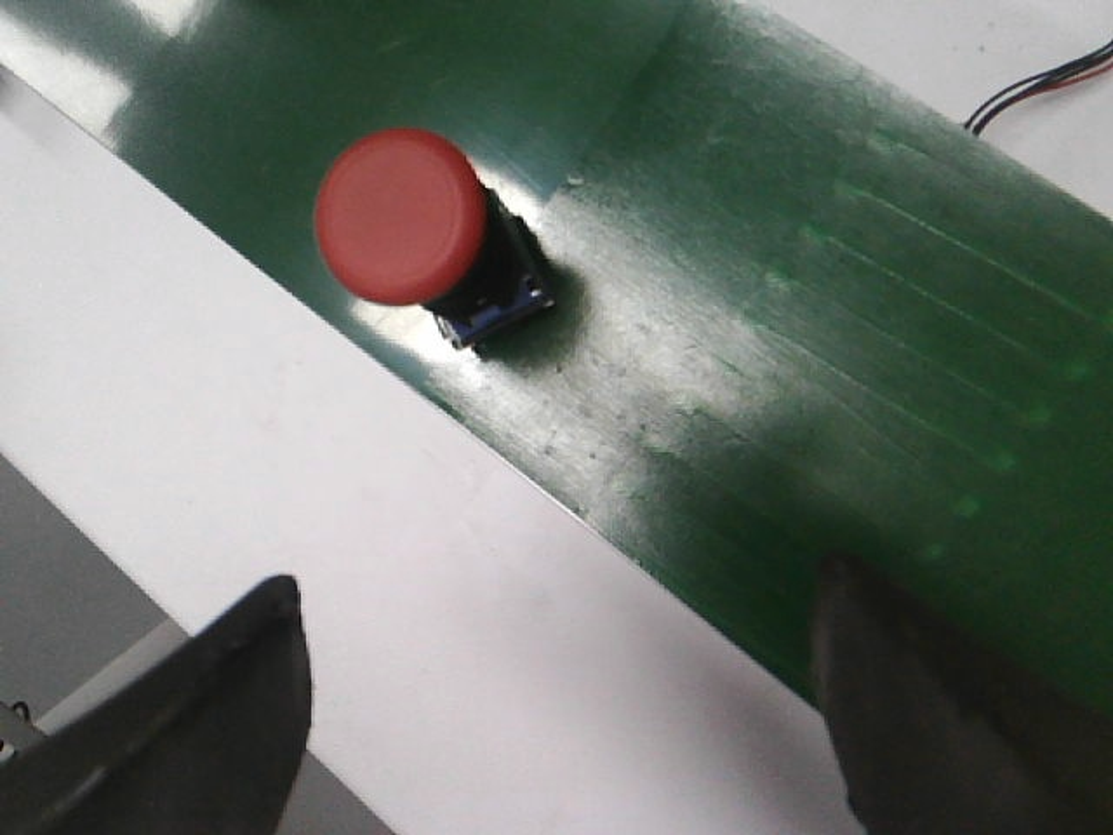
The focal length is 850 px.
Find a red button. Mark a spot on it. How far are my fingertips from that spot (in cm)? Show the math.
Where the fingertips would meet: at (568, 630), depth ≈ 11.7 cm
Red button: at (404, 199), depth ≈ 15.3 cm
Forward = object depth - fingertip depth = 15.3 - 11.7 = 3.6 cm
Right of the fingertips ≈ -2.9 cm
Down from the fingertips ≈ -6.8 cm
Distance = sqrt(forward^2 + right^2 + down^2) = sqrt(3.6^2 + (-2.9)^2 + (-6.8)^2) = 8.2 cm
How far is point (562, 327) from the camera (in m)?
0.238
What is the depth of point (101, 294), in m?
0.341
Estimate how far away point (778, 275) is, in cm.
22.5
